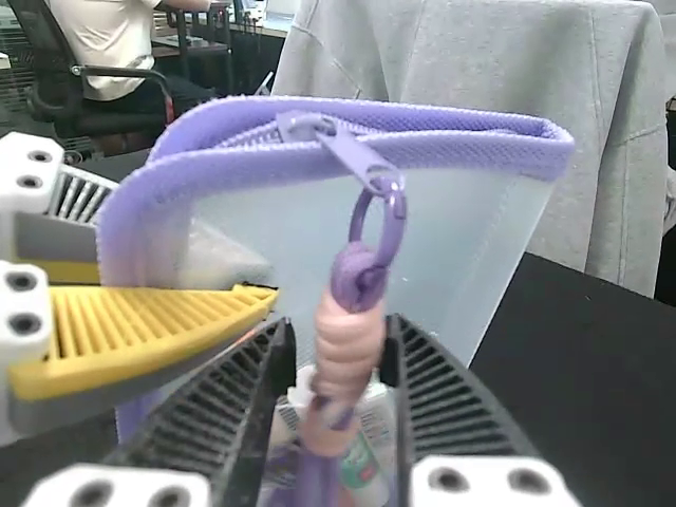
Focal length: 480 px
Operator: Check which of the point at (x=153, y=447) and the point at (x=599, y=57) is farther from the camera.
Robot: The point at (x=599, y=57)
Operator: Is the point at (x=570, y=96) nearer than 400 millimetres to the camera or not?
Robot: No
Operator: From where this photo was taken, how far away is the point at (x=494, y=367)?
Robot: 337 millimetres
